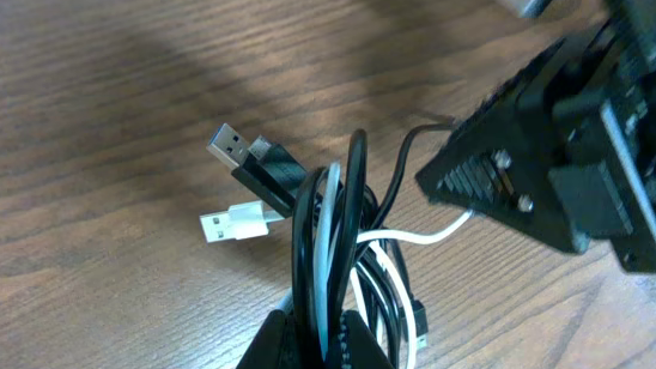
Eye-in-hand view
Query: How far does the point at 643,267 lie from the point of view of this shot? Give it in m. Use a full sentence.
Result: The depth of the point at 643,267 is 0.126 m.
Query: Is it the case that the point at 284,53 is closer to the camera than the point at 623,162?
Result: No
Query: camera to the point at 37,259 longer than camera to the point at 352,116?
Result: No
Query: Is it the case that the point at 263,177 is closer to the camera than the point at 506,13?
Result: Yes
